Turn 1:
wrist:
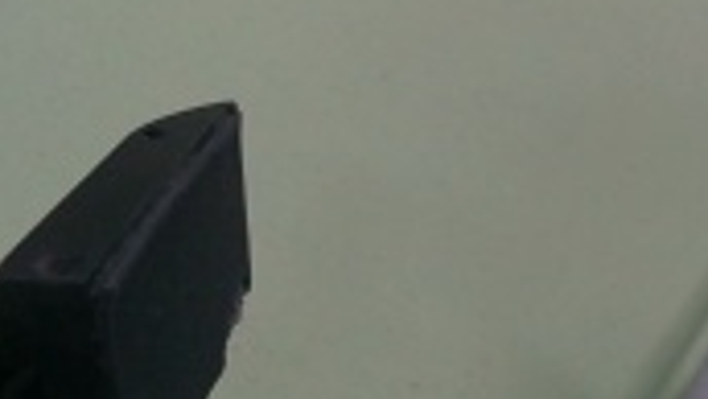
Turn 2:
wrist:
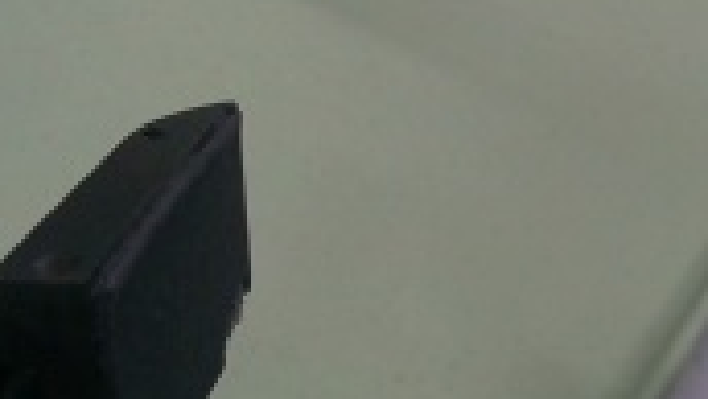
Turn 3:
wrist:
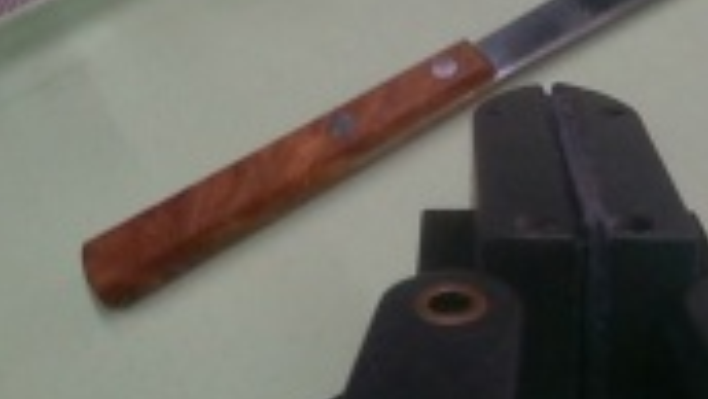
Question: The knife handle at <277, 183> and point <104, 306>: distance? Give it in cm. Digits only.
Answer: 4.5

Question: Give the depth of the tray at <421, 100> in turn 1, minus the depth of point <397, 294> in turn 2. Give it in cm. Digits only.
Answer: 2.6

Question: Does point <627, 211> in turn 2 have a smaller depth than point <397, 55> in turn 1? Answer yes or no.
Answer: yes

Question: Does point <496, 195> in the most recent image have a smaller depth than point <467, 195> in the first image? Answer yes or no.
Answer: yes

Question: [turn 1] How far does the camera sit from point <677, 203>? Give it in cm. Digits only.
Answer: 16.6

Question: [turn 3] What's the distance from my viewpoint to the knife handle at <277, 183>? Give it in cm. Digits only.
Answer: 19.8

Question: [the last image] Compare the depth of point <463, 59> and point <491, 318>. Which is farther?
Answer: point <463, 59>

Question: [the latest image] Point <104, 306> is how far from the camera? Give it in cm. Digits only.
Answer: 20.3

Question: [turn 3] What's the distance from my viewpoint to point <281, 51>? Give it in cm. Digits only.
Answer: 23.4

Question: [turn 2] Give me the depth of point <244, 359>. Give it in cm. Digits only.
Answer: 16.1

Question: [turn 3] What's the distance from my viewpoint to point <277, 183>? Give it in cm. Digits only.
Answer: 19.8

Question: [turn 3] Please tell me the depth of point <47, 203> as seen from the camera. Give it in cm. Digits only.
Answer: 22.3

